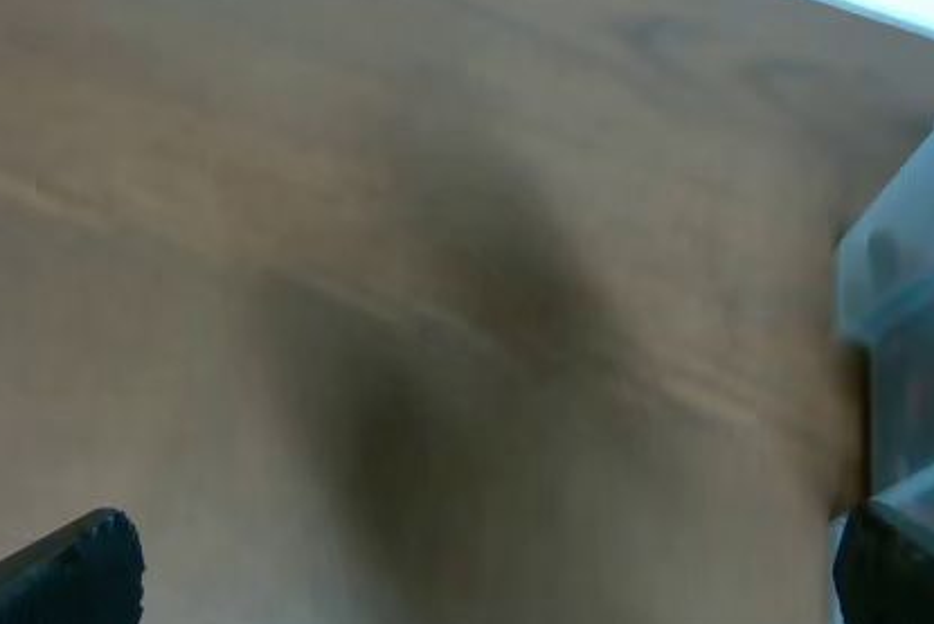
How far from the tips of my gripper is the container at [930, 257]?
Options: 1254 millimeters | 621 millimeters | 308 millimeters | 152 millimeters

308 millimeters

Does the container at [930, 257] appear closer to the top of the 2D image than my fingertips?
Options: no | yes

yes

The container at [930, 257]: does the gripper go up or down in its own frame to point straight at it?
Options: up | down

down

